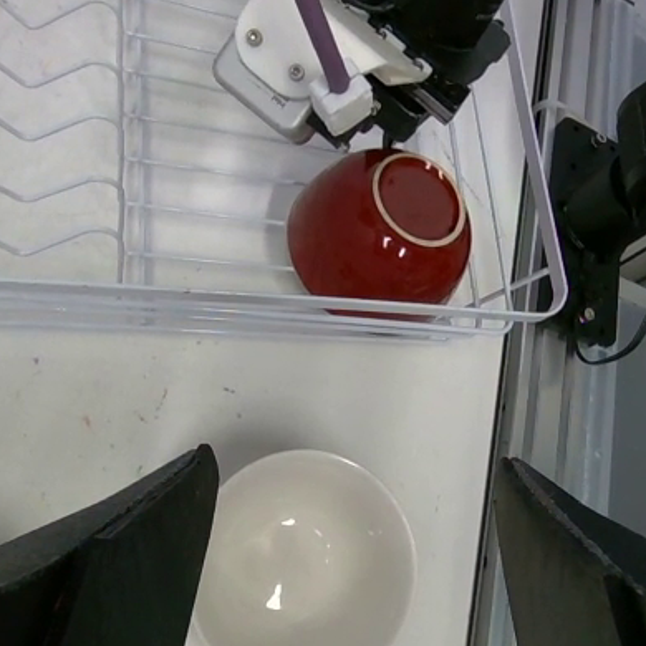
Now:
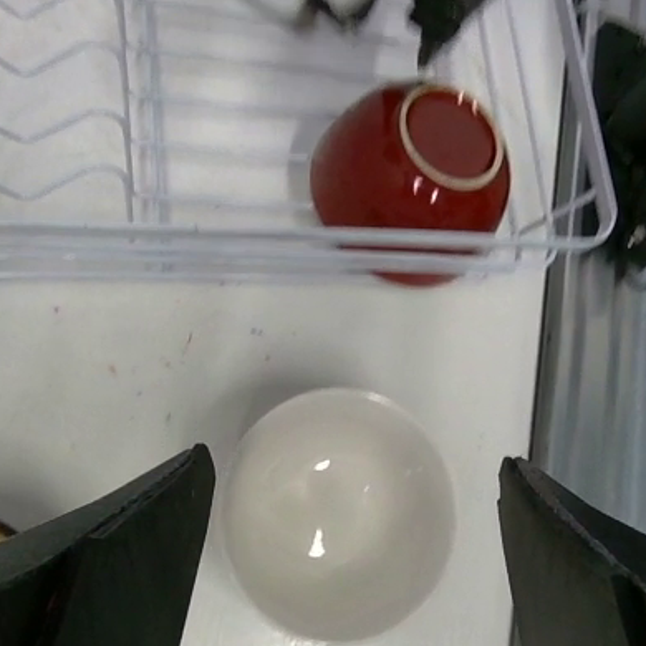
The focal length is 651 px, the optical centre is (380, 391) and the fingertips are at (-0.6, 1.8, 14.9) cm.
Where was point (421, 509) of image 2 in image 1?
[380, 567]
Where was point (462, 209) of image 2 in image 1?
[427, 266]
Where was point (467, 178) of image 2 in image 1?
[432, 238]
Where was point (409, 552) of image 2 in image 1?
[367, 610]
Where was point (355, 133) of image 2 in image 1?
[330, 194]
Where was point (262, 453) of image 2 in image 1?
[229, 509]
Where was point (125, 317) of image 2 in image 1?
[104, 369]
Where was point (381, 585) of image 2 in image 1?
[338, 642]
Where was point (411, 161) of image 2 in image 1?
[382, 219]
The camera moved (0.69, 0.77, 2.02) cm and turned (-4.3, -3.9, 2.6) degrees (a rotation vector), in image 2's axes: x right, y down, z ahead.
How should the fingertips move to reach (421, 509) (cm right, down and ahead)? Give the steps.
Match in image 1: (380, 567)
Lens distortion: small
Without the rotation = (380, 567) rotated by (4.3, 3.9, -2.6) degrees = (431, 515)
Parallax in x = 431 − 421 = 10 px
Pixels from centre = 431 − 380 = 51 px
Depth = (focal length × move right − pixels from centre × move ahead) / parallax = (651 × 0.69 − 51 × 2.02) / 10 = (449.19 − 103.02) / 10 = 346.17 / 10 = 34.6 cm
Right of the camera = (x − centre x) × depth / focal length = (421 − 380) × 34.6 / 651 = 2.2 cm
Down from the camera = (y − centre y) × depth / focal length = (509 − 391) × 34.6 / 651 = 6.3 cm
From the fingertips = (right, down, depth) − fingertips = (2.2, 6.3, 34.6) − (-0.6, 1.8, 14.9) = (2.8, 4.5, 19.7) cm
Is that point where the fingertips would close? no
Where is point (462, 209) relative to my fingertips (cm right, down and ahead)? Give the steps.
Match in image 1: (427, 266)
Lens distortion: small
Without the rotation = (427, 266) rotated by (4.3, 3.9, -2.6) degrees = (466, 210)
Parallax in x = 466 − 462 = 4 px, too small to triangulate
Depth by eye ≈ 33.2 cm
Right of the camera = (x − centre x) × depth / focal length = (462 − 380) × 33.2 / 651 = 4.2 cm
Down from the camera = (y − centre y) × depth / focal length = (209 − 391) × 33.2 / 651 = -9.3 cm
From the fingertips = (right, down, depth) − fingertips = (4.2, -9.3, 33.2) − (-0.6, 1.8, 14.9) = (4.8, -11.1, 18.3) cm
Is that point where the fingertips would close? no
